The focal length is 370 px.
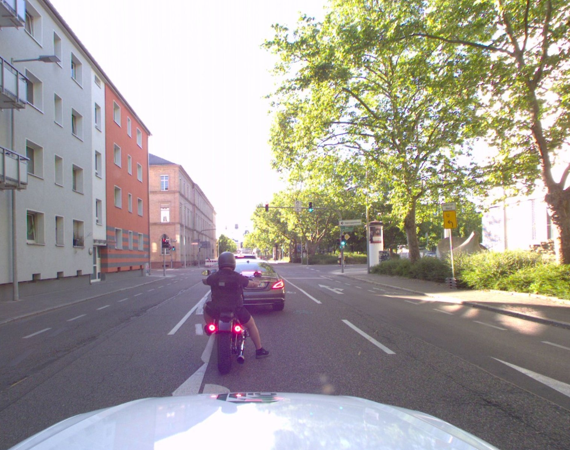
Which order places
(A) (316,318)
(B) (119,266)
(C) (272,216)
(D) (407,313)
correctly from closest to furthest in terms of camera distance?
1. (A) (316,318)
2. (D) (407,313)
3. (B) (119,266)
4. (C) (272,216)

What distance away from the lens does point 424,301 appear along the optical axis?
40.7ft

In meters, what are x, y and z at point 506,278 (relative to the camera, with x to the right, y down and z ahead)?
(7.34, 1.85, 13.28)

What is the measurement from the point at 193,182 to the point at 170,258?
16286 millimetres

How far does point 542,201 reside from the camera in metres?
12.5

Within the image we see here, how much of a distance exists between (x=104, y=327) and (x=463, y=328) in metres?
7.76

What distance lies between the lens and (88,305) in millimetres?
11467

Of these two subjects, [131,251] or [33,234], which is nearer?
[33,234]

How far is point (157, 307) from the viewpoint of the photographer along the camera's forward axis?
35.6ft

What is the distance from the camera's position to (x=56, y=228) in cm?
1558

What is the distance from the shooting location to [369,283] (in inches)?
826

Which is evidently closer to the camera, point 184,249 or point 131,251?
point 131,251

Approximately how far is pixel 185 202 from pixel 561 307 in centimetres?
4817

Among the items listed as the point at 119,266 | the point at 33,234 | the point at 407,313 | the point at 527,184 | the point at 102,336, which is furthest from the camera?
the point at 119,266

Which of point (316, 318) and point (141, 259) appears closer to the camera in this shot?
point (316, 318)

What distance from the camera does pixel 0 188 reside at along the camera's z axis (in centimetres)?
1138

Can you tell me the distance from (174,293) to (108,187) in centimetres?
1059

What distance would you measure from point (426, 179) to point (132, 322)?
20609mm

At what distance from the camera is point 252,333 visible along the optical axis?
17.4 ft

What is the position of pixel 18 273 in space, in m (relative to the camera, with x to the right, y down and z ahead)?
(-9.94, 1.75, 12.41)

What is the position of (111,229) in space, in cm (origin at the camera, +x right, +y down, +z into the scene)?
(-1099, 28, 2191)

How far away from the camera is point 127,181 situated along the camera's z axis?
2543 cm

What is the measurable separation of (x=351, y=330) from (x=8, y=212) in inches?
488
